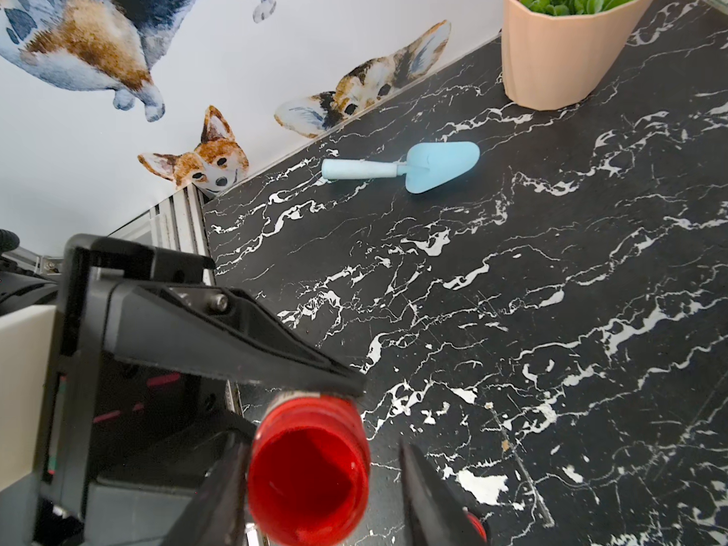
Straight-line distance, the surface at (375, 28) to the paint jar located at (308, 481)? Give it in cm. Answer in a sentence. It's about 52.7 centimetres.
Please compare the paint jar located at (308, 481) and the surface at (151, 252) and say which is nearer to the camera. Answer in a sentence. The closer one is the paint jar located at (308, 481).
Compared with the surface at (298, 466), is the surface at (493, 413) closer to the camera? Nope
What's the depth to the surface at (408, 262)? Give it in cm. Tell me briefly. About 41.1 centimetres.
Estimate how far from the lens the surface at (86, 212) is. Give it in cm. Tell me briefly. Maybe 49.2 centimetres.
